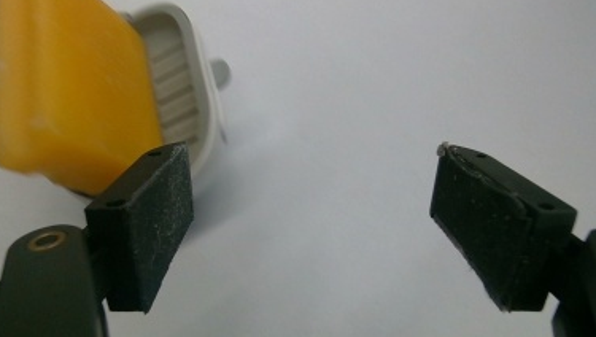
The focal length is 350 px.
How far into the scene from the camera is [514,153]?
269 mm

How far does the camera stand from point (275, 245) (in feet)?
0.68

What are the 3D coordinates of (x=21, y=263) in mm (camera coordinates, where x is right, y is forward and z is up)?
(-52, 63, -18)

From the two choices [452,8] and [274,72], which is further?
[452,8]

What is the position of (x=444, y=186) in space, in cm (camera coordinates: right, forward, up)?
(4.3, 10.3, -0.5)

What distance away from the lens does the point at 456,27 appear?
32.6 cm

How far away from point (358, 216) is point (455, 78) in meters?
0.16

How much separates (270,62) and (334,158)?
9.4cm

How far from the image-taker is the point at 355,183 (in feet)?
0.77

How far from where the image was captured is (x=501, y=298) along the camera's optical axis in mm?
79

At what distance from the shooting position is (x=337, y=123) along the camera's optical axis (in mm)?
256

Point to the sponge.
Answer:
[64, 85]

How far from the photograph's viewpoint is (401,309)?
0.20 metres

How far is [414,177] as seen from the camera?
0.24 m

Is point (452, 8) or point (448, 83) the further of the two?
point (452, 8)

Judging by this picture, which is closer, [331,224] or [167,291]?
[167,291]

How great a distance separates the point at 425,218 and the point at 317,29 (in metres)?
0.18

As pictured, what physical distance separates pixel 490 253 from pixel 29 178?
24.1cm
